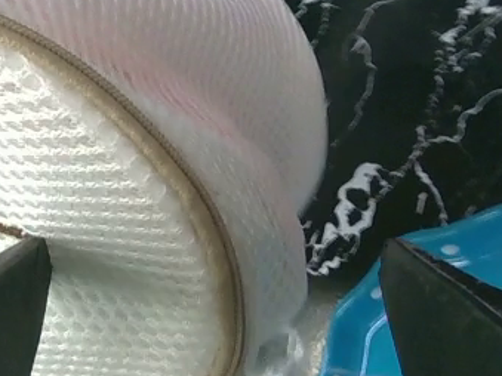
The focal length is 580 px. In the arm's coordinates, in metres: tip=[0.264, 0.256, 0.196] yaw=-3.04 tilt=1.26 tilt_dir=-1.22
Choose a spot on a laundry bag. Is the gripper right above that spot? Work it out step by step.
Laundry bag: pixel (114, 104)
Spot straight below the gripper: (210, 249)
Gap right in the picture ≈ 0.004 m
Gap up in the picture ≈ 0.027 m
Picture right, in the arm's axes = (cos(yaw), sin(yaw)) = (cos(-3.04), sin(-3.04)) = (-0.995, -0.101)
Picture up, in the arm's axes = (-sin(yaw), cos(yaw)) = (0.101, -0.995)
Move = gap right × picture right + gap up × picture up = 0.004 × (-0.995, -0.101) + 0.027 × (0.101, -0.995) = (-0.001, -0.027) m
Target = tip + move = (0.264, 0.256) + (-0.001, -0.027) = (0.263, 0.229) m
Distance to move = √((-0.001)² + (-0.027)²) = 0.027 m
Lined up (within 0.02 m)? 0.027 ≥ 0.02, so no
